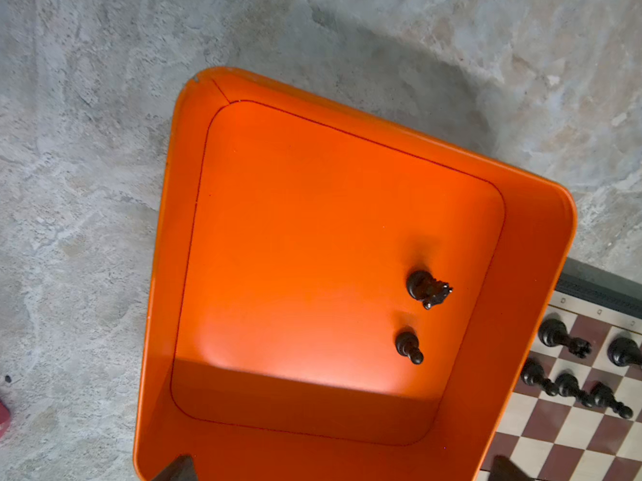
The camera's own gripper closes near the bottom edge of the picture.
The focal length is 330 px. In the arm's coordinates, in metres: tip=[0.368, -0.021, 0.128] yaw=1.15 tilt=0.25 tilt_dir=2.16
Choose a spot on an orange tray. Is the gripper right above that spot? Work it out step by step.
Orange tray: pixel (314, 201)
Spot straight below the gripper: (313, 321)
Offset right in the picture ≈ 0.002 m
Offset up in the picture ≈ 0.069 m
Picture right, in the arm's axes = (cos(yaw), sin(yaw)) = (cos(1.15), sin(1.15)) = (0.408, 0.913)
Picture up, in the arm's axes = (-sin(yaw), cos(yaw)) = (-0.913, 0.408)
Move = offset right · picture right + offset up · picture up = 0.002 · (0.408, 0.913) + 0.069 · (-0.913, 0.408) = (-0.062, 0.030) m
Goal = tip + move = (0.368, -0.021) + (-0.062, 0.030) = (0.306, 0.009) m
Distance to move = √((-0.062)² + 0.030²) = 0.069 m
Lined up (within 0.02 m)? 0.069 ≥ 0.02, so no
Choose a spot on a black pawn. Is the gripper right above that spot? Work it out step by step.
Black pawn: pixel (603, 396)
Spot straight below the gripper: (313, 321)
Offset right in the picture ≈ 0.207 m
Offset up in the picture ≈ -0.059 m
Picture right, in the arm's axes = (cos(yaw), sin(yaw)) = (cos(1.15), sin(1.15)) = (0.408, 0.913)
Picture up, in the arm's axes = (-sin(yaw), cos(yaw)) = (-0.913, 0.408)
Move = offset right · picture right + offset up · picture up = 0.207 · (0.408, 0.913) + (-0.059) · (-0.913, 0.408) = (0.138, 0.165) m
Goal = tip + move = (0.368, -0.021) + (0.138, 0.165) = (0.506, 0.144) m
Distance to move = √(0.138² + 0.165²) = 0.215 m
Lined up (within 0.02 m)? 0.215 ≥ 0.02, so no
